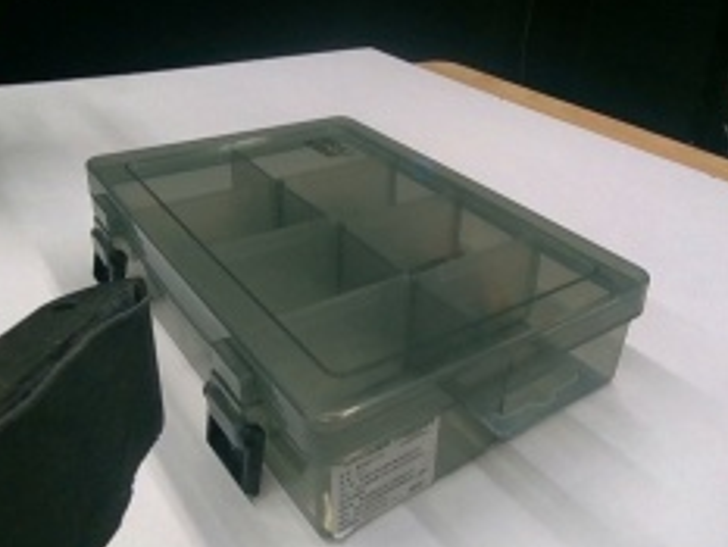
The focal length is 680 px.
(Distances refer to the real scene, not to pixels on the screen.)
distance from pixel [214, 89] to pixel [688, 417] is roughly 446 mm
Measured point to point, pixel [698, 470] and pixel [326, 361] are 128 mm apart.
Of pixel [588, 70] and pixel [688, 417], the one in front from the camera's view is pixel [688, 417].
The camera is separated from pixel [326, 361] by 190 mm.
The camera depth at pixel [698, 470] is 214 mm.
